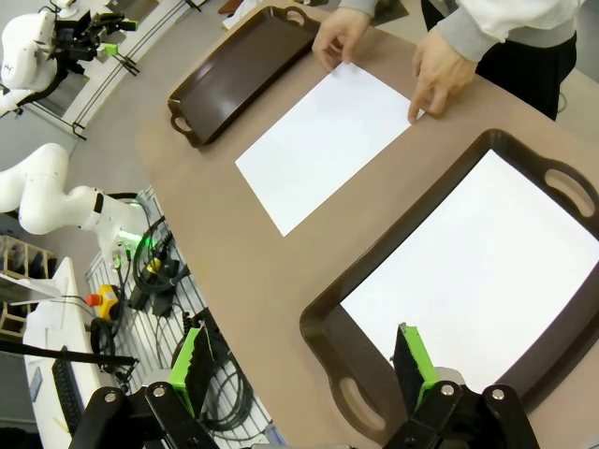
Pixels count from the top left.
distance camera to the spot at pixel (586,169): 13.2 in
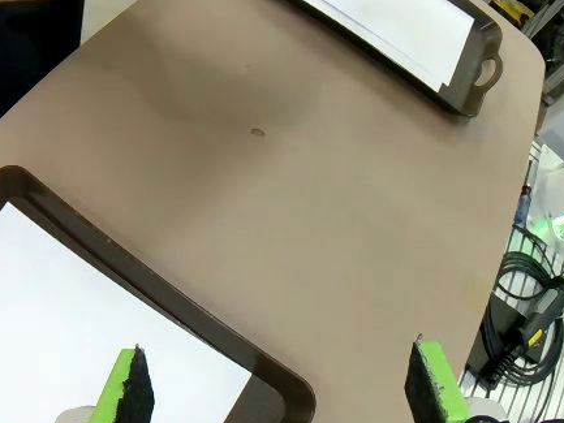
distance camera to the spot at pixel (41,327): 15.2 in
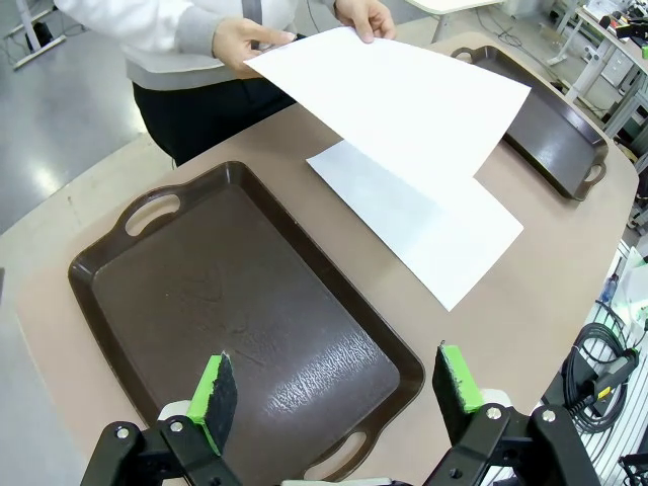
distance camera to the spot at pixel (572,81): 99.0 in
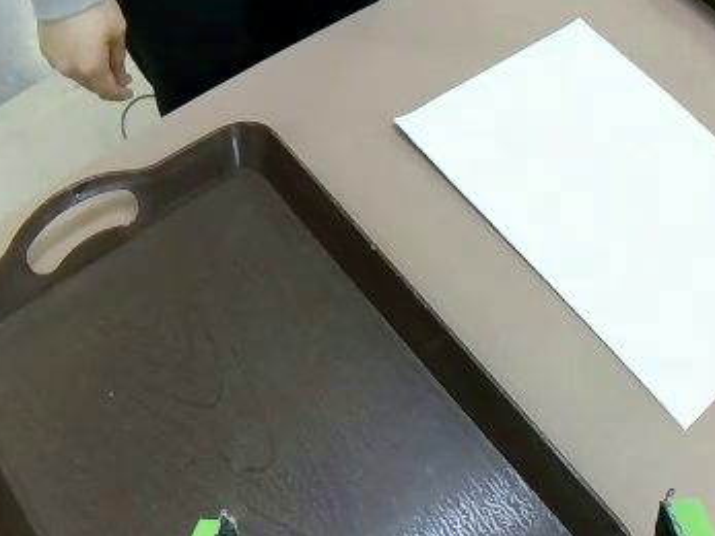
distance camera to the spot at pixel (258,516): 15.8 in
